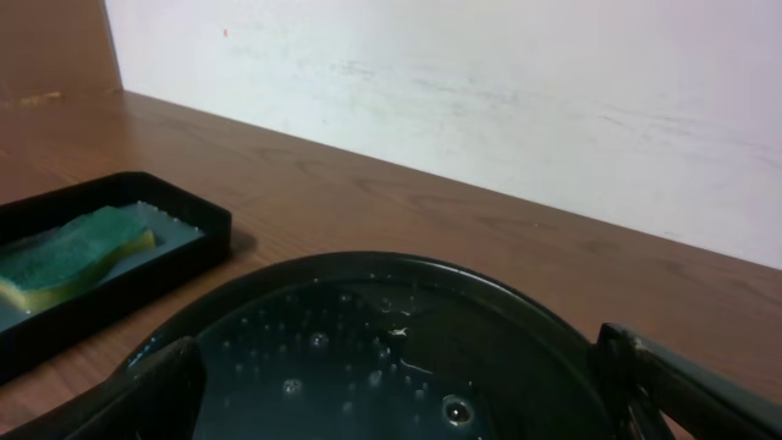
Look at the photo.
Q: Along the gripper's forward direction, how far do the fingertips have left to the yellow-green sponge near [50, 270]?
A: 20.4 cm
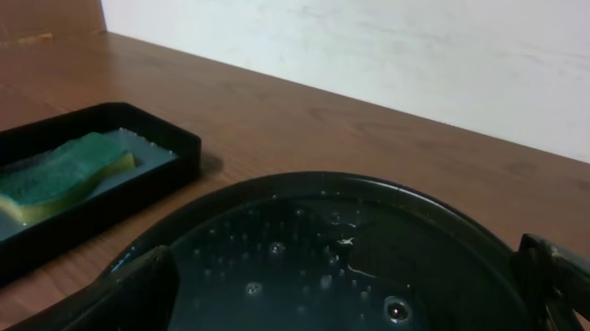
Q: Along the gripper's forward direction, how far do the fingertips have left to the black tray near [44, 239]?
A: 14.2 cm
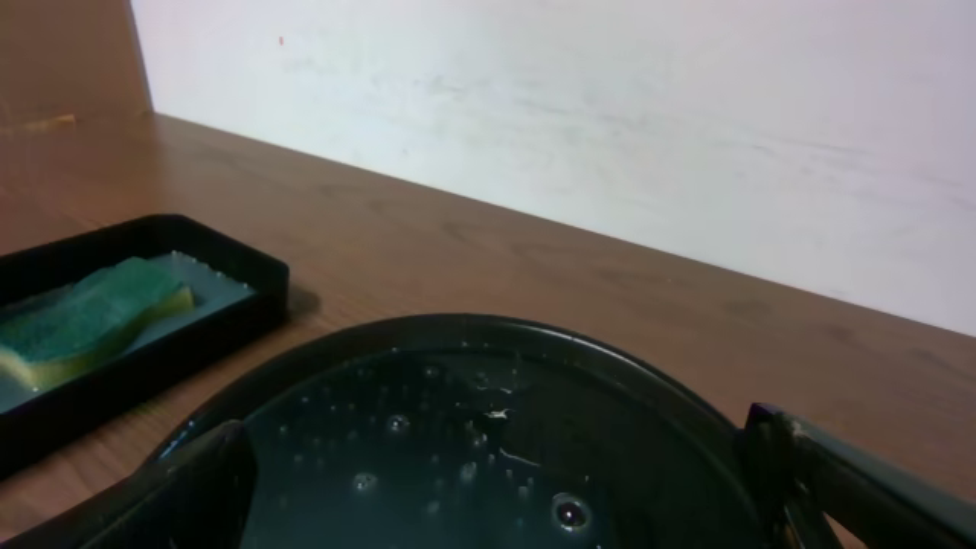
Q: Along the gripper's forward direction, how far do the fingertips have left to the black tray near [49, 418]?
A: 13.6 cm
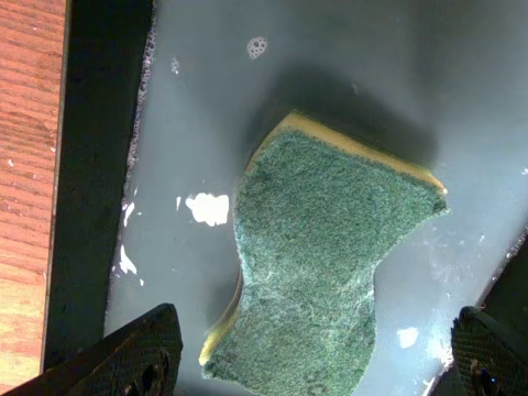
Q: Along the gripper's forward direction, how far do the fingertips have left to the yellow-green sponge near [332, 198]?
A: 3.3 cm
